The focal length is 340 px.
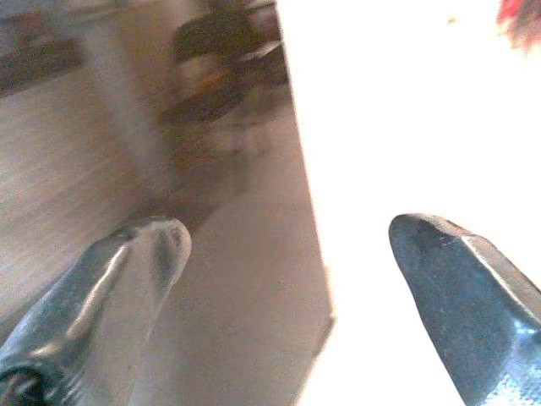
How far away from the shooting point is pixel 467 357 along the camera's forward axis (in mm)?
68

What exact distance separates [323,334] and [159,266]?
801 millimetres

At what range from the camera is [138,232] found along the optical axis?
78mm

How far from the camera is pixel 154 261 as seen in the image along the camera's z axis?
0.272 ft

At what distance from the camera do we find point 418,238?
0.085 metres

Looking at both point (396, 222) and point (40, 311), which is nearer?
point (40, 311)

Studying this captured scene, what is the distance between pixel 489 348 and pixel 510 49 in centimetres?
38.6

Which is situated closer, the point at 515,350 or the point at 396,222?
the point at 515,350

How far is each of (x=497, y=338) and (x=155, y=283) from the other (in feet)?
0.240

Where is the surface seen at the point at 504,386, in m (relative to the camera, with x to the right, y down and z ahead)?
(0.042, 0.033, 0.061)

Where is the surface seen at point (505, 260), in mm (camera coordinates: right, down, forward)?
(47, 12, 68)

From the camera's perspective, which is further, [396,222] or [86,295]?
[396,222]

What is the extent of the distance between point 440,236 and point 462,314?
1.7cm

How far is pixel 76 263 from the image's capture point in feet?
0.231

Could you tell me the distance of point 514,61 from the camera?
0.343 metres

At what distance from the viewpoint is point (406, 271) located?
0.091 metres

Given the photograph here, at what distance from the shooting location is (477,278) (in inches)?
2.61

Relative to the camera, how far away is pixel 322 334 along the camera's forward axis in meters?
0.832

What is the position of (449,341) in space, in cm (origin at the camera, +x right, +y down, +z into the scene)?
(3.9, 3.0, 7.3)
